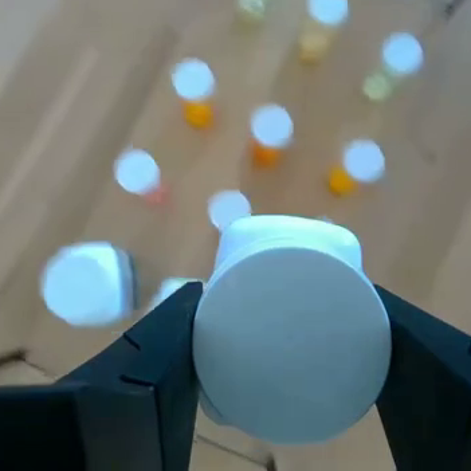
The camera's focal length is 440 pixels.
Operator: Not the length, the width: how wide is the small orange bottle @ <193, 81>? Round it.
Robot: 2 cm
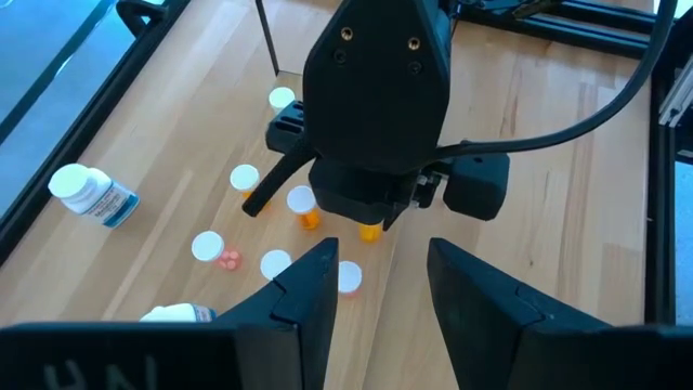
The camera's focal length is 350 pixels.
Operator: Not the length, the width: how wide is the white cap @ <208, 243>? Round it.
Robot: 3 cm
